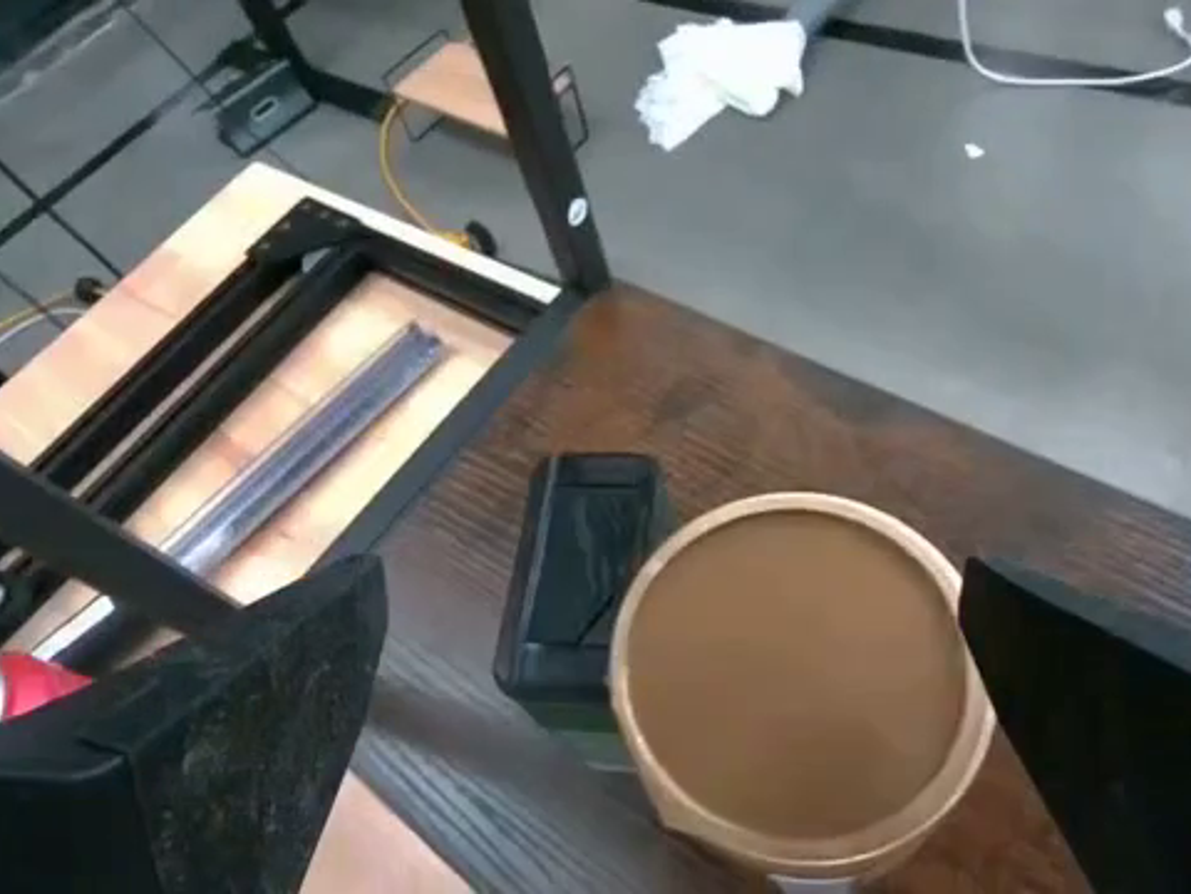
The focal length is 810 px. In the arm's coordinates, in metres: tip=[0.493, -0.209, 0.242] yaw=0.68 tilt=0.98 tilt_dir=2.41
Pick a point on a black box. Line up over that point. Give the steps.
Black box: at (576, 569)
Going straight down, the gripper lands at: (705, 653)
Error right in the picture ≈ -0.030 m
Error up in the picture ≈ 0.032 m
Picture right, in the arm's axes = (cos(yaw), sin(yaw)) = (cos(0.68), sin(0.68)) = (0.778, 0.629)
Picture up, in the arm's axes = (-sin(yaw), cos(yaw)) = (-0.629, 0.778)
Move = error right · picture right + error up · picture up = -0.030 · (0.778, 0.629) + 0.032 · (-0.629, 0.778) = (-0.043, 0.006) m
Target = tip + move = (0.493, -0.209) + (-0.043, 0.006) = (0.450, -0.203) m
Length of the move = √((-0.043)² + 0.006²) = 0.043 m
Lined up already (within 0.02 m)? 0.043 ≥ 0.02, so no
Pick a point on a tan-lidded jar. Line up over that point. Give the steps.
Tan-lidded jar: at (787, 671)
Going straight down, the gripper lands at: (705, 653)
Error right in the picture ≈ 0.012 m
Error up in the picture ≈ -0.004 m
Picture right, in the arm's axes = (cos(yaw), sin(yaw)) = (cos(0.68), sin(0.68)) = (0.778, 0.629)
Picture up, in the arm's axes = (-sin(yaw), cos(yaw)) = (-0.629, 0.778)
Move = error right · picture right + error up · picture up = 0.012 · (0.778, 0.629) + (-0.004) · (-0.629, 0.778) = (0.012, 0.004) m
Target = tip + move = (0.493, -0.209) + (0.012, 0.004) = (0.505, -0.205) m
Length of the move = √(0.012² + 0.004²) = 0.013 m
Lined up already (within 0.02 m)? 0.013 < 0.02, so yes
